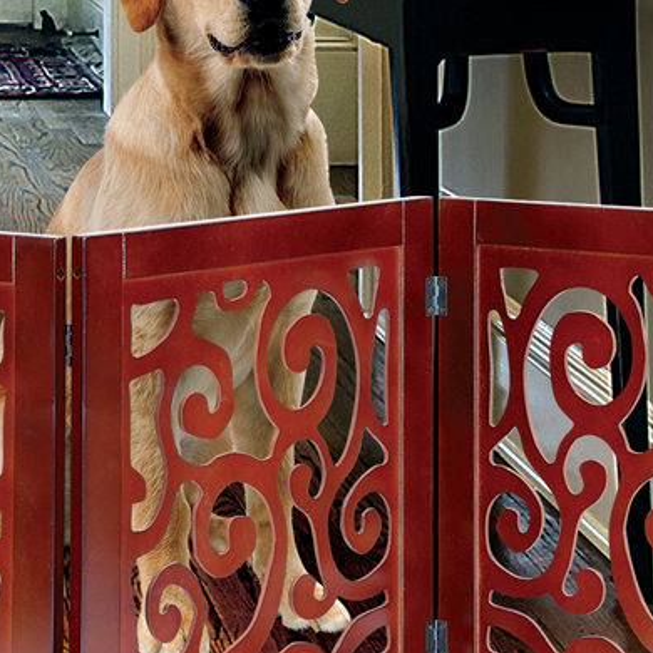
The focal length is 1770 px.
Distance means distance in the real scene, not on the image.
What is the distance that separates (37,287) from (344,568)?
103cm

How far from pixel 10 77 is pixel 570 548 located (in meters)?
5.47

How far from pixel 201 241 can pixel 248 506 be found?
413 millimetres

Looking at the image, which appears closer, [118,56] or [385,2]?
[385,2]

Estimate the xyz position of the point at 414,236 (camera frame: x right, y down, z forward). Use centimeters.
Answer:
(9, -10, 189)

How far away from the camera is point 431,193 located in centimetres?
248

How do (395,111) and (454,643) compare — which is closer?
(454,643)

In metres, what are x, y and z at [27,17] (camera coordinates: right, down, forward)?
(-1.44, -1.49, 8.50)

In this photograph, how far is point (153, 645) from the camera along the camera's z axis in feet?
6.26

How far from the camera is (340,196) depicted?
14.9 feet

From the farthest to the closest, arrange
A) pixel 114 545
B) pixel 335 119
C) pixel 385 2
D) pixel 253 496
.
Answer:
pixel 335 119 > pixel 385 2 > pixel 253 496 > pixel 114 545

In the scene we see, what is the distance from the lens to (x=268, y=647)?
220 centimetres

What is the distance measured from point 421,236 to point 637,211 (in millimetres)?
229

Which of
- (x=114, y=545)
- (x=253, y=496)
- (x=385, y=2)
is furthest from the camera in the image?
(x=385, y=2)

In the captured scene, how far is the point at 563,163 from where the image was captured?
291cm

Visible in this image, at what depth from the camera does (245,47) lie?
2.02 m

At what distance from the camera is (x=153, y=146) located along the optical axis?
2148mm

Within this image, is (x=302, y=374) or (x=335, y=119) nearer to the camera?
(x=302, y=374)

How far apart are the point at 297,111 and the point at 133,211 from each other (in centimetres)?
24

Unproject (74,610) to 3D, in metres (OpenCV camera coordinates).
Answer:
(-0.24, 0.27, 1.68)

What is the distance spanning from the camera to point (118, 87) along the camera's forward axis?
5716mm

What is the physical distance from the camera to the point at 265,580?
1.82 m

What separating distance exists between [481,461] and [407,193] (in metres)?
0.71
